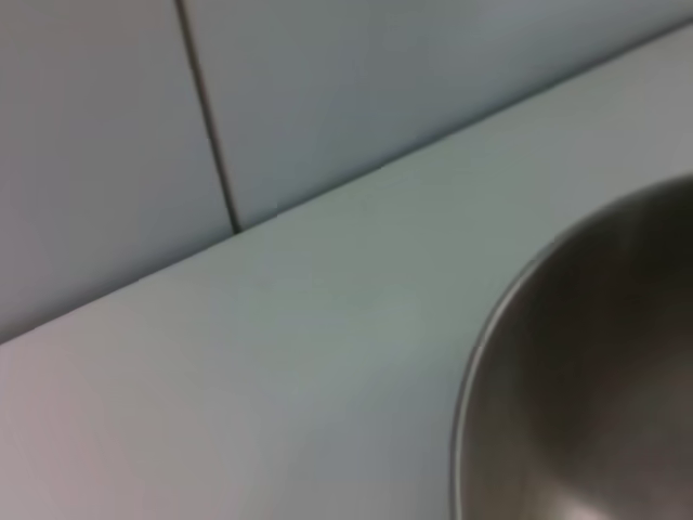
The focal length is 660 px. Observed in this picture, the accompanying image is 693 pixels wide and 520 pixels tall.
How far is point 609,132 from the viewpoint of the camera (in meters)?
0.375

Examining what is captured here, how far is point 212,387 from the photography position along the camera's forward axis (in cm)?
28.6

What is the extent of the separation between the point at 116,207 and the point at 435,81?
0.175 meters

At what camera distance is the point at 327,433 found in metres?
0.268

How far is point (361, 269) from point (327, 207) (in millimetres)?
46

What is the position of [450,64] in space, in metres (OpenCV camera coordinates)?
(0.058, -0.104, 0.347)

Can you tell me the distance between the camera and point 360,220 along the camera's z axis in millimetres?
343

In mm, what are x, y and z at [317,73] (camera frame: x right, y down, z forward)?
(-10, -87, 305)

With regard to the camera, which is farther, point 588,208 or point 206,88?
point 588,208

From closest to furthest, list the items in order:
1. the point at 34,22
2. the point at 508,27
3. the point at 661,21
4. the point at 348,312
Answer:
the point at 34,22 < the point at 348,312 < the point at 508,27 < the point at 661,21

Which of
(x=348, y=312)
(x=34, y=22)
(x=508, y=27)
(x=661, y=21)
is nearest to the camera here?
(x=34, y=22)

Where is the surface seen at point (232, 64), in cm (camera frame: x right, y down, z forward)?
(-4.5, -8.3, 27.7)

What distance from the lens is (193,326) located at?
30.7 centimetres

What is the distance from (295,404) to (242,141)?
4.84 inches

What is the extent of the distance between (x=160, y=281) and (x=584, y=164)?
0.232 metres

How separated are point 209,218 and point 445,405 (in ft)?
0.485

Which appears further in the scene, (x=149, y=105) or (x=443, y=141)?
(x=443, y=141)

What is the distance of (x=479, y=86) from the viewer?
37.1 centimetres

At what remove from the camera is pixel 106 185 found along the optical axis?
11.25 inches

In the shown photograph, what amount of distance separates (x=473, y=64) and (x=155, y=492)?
0.859 ft

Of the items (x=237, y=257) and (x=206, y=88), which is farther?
(x=237, y=257)

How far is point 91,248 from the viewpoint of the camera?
30.4 centimetres

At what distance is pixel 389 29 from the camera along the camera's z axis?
31.0cm
